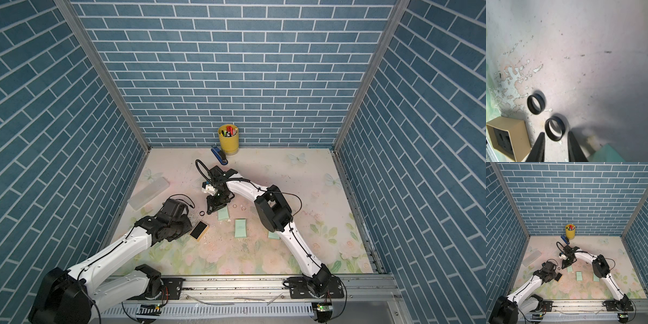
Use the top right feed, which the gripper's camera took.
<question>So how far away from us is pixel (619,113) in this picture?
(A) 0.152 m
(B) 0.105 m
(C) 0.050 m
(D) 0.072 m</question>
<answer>(D) 0.072 m</answer>
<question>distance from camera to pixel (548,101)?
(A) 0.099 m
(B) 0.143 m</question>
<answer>(A) 0.099 m</answer>
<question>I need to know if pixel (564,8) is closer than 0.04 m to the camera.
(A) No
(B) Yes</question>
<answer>(A) No</answer>
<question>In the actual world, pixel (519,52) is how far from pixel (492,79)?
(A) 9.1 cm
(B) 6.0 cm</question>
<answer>(A) 9.1 cm</answer>
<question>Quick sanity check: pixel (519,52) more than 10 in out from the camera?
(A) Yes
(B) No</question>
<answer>(B) No</answer>
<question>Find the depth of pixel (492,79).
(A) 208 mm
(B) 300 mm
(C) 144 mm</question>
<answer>(C) 144 mm</answer>
